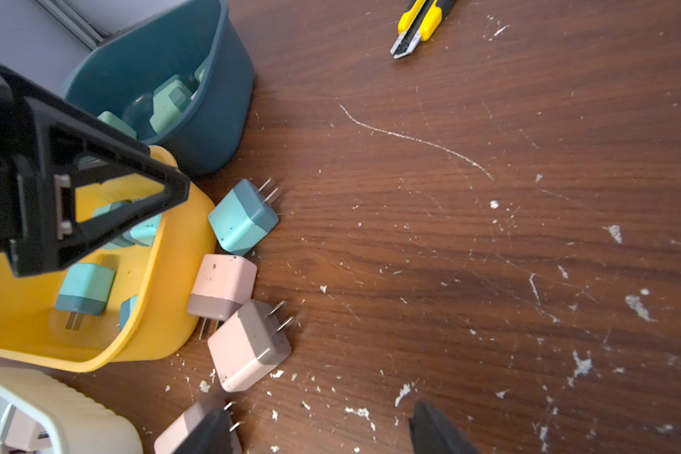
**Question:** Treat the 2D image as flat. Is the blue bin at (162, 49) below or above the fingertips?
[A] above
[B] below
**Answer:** A

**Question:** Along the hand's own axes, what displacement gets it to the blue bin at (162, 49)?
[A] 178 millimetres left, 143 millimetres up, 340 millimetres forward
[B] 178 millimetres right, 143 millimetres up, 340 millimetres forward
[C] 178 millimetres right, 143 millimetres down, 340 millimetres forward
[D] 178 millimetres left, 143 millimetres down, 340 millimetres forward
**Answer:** A

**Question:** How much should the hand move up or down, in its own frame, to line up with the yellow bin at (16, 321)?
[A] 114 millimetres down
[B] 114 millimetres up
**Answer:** A

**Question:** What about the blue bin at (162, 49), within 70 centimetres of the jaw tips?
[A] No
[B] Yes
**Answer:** B

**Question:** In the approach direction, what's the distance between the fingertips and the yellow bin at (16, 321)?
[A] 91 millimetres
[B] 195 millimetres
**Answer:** B

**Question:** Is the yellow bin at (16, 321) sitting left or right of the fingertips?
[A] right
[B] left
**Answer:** B

